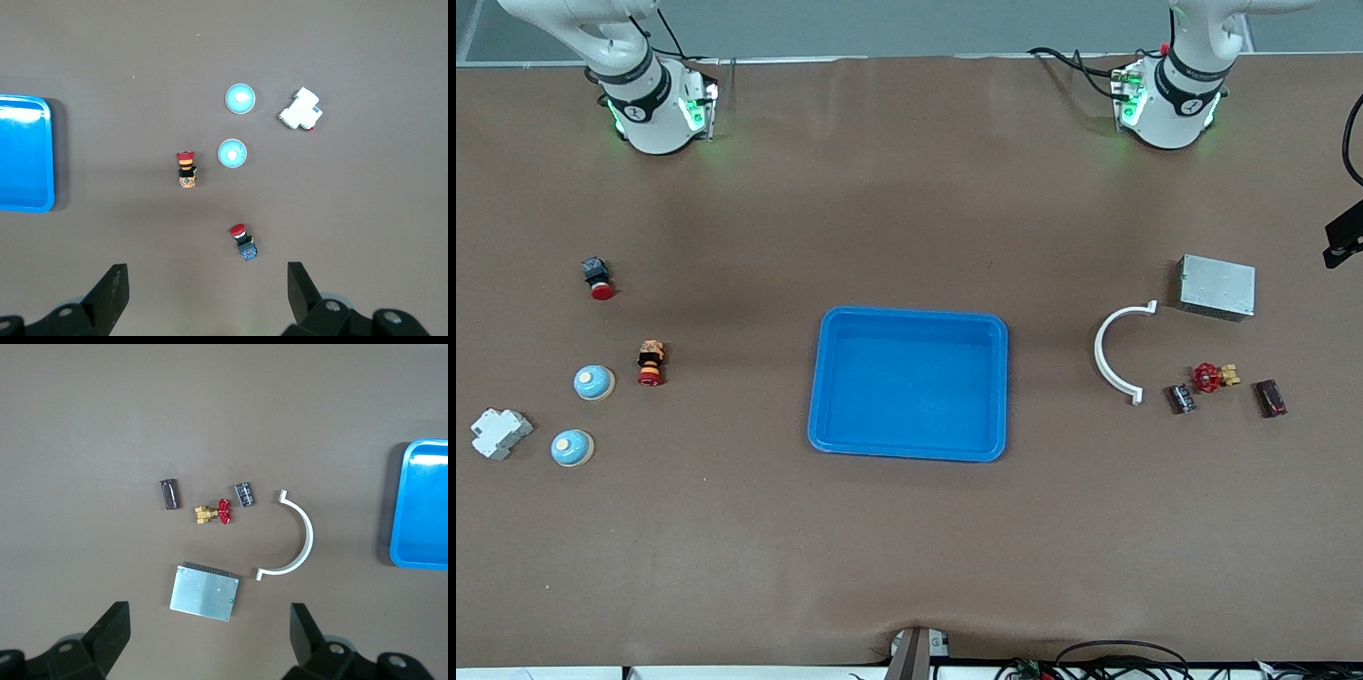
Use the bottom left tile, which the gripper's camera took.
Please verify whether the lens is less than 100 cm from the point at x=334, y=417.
Yes.
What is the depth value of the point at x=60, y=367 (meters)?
0.559 m.
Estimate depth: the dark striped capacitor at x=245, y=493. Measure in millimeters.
554 mm.
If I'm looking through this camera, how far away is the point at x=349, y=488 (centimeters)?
57.1 cm.
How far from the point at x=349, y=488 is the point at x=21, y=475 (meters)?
0.703 m.
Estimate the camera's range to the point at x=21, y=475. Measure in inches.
23.2 in.
